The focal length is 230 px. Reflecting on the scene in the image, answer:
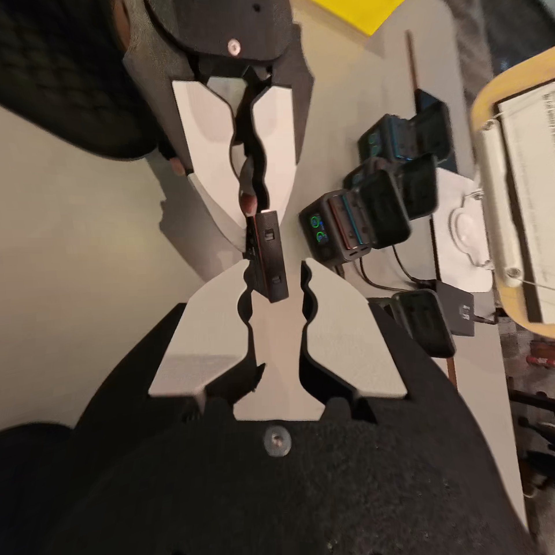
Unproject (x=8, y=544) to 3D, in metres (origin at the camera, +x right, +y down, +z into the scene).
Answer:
(-0.160, 0.159, 0.139)

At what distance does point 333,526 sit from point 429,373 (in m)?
0.047

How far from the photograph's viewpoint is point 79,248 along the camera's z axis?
18.7 centimetres

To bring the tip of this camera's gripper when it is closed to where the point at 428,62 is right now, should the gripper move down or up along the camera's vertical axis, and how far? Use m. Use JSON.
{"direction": "up", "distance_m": 0.422}

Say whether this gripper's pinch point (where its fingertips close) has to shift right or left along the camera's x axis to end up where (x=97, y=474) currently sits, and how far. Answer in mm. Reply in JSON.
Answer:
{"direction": "left", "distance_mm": 37}

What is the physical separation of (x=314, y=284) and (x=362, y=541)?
7.9cm

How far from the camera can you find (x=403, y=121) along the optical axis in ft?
1.011

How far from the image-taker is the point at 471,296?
0.376 meters

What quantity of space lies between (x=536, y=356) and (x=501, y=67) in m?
2.913

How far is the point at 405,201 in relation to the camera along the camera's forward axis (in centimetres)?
29.4

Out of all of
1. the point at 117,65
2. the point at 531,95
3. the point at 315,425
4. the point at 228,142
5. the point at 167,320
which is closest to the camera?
the point at 315,425

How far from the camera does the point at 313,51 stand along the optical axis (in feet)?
1.086

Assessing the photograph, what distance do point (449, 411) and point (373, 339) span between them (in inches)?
1.01

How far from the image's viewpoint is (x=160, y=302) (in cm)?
20.7

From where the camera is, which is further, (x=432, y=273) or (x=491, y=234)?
(x=432, y=273)

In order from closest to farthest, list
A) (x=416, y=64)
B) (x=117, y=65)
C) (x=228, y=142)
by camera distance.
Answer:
(x=228, y=142) < (x=117, y=65) < (x=416, y=64)

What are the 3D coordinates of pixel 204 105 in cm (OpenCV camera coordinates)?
(-3.7, -8.8, 11.9)

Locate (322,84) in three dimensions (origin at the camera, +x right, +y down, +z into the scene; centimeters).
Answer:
(6.4, -27.3, 33.0)

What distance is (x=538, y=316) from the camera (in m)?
0.271

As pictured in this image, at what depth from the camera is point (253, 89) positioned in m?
0.137

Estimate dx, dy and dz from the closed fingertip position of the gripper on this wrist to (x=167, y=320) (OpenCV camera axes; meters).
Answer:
(-0.041, 0.024, -0.059)

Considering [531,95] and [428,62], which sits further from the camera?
[428,62]

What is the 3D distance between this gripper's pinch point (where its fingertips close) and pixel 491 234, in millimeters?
323

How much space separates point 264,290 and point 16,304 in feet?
0.589

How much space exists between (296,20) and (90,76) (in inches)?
11.68

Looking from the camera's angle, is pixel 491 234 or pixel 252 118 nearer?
pixel 252 118

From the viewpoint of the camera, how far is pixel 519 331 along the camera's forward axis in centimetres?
189.0
